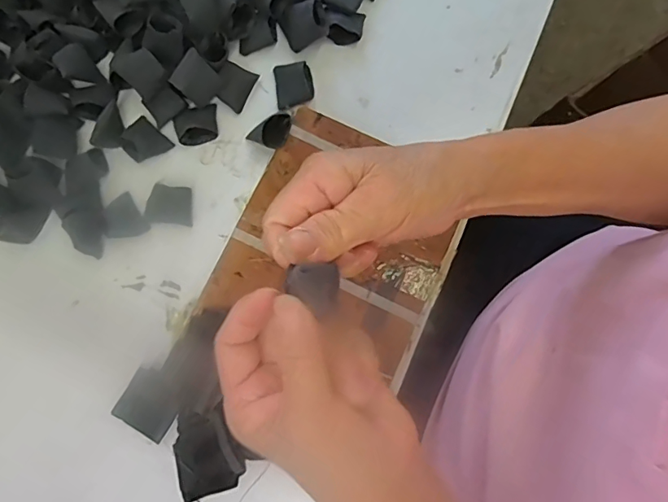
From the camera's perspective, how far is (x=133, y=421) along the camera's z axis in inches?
16.25

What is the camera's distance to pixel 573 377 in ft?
0.998

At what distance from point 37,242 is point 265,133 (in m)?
0.228

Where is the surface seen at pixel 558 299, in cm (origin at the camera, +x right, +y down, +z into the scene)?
(16.2, 3.4, 35.9)

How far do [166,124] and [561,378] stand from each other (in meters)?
0.389

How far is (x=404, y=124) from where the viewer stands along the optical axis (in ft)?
1.516

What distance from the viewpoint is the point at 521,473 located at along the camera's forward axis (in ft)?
0.999

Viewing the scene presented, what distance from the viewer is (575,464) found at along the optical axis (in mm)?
268

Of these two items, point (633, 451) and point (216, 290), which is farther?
point (216, 290)

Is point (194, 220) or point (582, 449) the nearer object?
point (582, 449)

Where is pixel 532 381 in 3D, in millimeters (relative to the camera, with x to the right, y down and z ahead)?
(135, 89, 340)

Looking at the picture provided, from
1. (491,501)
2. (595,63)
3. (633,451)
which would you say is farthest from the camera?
(595,63)

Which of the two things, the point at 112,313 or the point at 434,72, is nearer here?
the point at 112,313

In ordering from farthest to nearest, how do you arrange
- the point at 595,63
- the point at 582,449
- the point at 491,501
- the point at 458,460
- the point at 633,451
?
the point at 595,63 → the point at 458,460 → the point at 491,501 → the point at 582,449 → the point at 633,451

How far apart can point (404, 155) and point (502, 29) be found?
33.8 centimetres

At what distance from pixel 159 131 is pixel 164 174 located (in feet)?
0.143

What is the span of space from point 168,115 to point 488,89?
0.310m

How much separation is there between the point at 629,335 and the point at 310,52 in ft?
1.175

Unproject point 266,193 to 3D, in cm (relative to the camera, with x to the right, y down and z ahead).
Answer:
(-6.2, -5.3, 43.7)

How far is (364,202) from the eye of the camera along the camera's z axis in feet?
0.729

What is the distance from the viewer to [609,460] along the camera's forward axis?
24.7 centimetres

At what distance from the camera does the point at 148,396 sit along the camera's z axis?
41.2 centimetres

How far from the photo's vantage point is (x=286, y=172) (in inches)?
17.39
